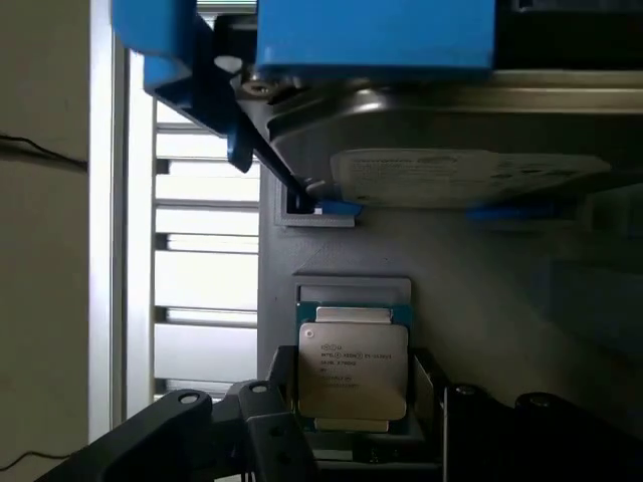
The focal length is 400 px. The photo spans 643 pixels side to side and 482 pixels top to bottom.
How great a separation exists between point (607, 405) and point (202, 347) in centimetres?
20.4

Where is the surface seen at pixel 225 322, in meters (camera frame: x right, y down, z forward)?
(-0.050, 0.041, 0.209)

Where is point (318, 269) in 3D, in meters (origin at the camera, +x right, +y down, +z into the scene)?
(-0.001, 0.012, 0.195)

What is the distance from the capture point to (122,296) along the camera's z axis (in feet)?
0.690

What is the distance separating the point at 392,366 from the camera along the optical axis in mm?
143

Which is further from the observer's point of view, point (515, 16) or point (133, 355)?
point (133, 355)

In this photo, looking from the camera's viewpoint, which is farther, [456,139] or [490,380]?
[490,380]

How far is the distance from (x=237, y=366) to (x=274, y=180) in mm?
98

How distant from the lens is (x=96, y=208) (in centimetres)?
20.5

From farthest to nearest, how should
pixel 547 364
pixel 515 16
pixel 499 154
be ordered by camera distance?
1. pixel 547 364
2. pixel 499 154
3. pixel 515 16

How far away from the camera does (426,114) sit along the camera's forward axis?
5.4 cm

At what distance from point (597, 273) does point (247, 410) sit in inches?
5.56

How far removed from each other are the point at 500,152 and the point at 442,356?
144mm

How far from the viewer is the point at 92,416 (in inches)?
8.26

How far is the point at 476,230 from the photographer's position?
19.1 cm

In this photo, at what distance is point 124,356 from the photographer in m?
0.211

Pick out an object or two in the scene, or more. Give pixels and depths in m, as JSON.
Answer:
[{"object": "grey parts holder", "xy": [472, 300], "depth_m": 0.193}, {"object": "blue bracket", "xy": [376, 36], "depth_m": 0.041}, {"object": "cpu", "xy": [352, 367], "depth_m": 0.143}]

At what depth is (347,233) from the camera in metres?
0.194
